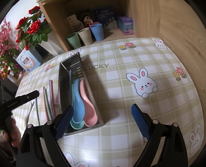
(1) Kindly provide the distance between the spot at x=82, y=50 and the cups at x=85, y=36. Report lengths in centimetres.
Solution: Around 10.7cm.
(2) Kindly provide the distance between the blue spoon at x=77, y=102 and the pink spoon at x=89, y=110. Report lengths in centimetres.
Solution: Around 4.0cm.
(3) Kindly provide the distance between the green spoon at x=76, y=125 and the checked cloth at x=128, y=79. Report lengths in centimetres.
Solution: Around 18.5cm.
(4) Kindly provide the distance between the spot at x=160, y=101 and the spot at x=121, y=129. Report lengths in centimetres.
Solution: Around 12.4cm.
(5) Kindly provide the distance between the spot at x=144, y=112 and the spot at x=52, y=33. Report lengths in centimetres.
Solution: Around 49.6cm.
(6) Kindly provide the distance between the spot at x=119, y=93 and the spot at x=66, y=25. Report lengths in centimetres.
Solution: Around 52.0cm.
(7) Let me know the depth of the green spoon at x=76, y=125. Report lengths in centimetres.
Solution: Around 15.8cm.
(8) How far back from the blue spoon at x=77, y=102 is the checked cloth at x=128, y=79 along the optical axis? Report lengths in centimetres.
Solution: Around 2.9cm.
